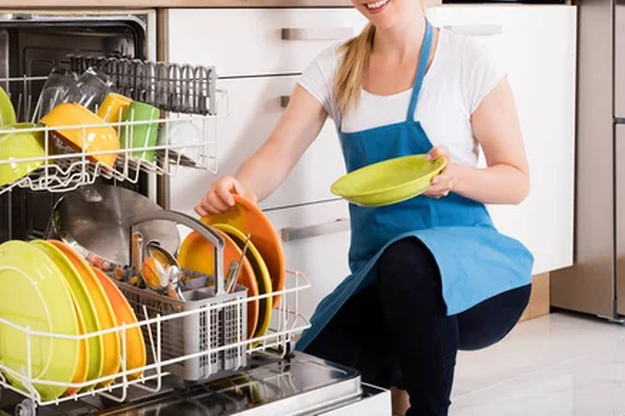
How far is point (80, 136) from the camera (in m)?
1.519
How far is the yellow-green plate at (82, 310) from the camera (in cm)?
140.1
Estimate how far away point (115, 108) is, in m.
1.628
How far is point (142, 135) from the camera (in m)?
1.610
